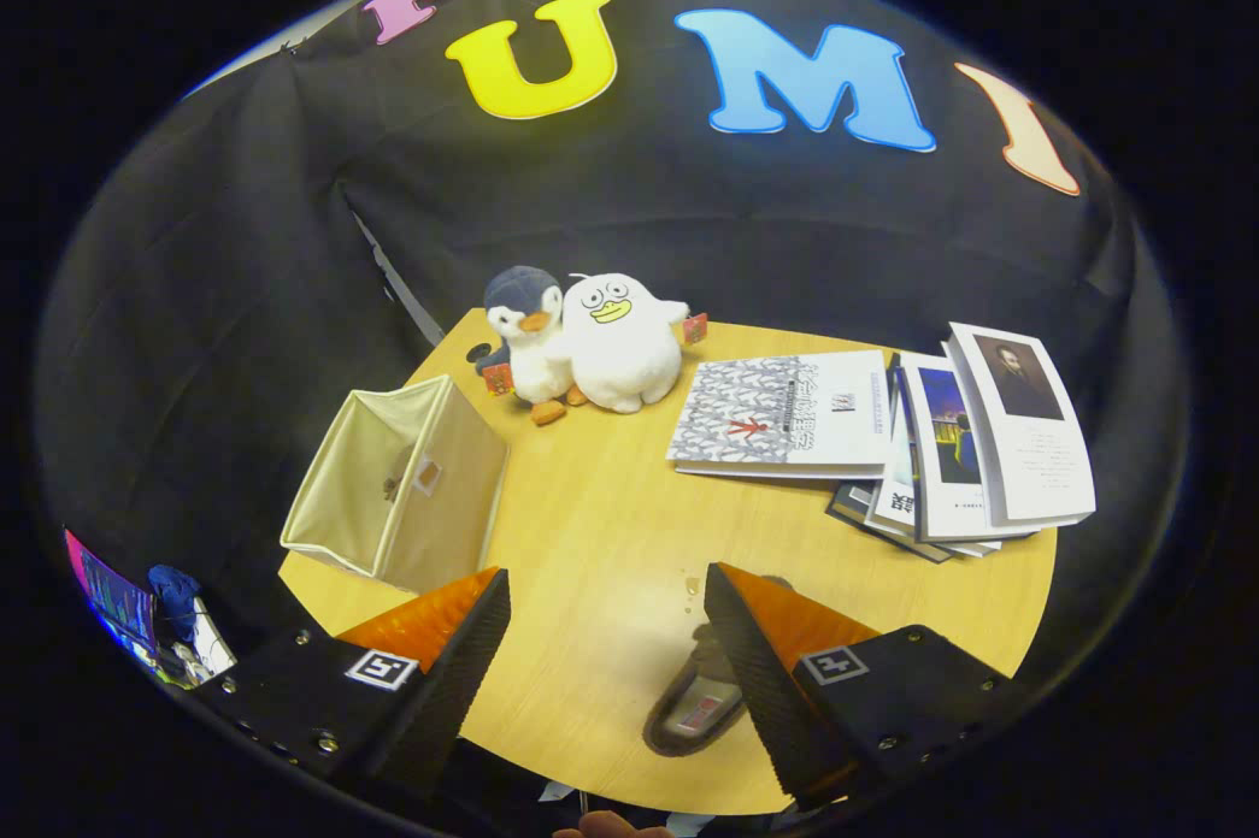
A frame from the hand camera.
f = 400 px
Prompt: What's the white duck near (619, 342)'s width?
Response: About 15.6 cm.

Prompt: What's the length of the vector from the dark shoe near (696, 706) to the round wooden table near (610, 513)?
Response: About 27.4 cm.

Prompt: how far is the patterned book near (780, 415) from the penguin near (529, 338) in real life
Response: About 32.0 cm.

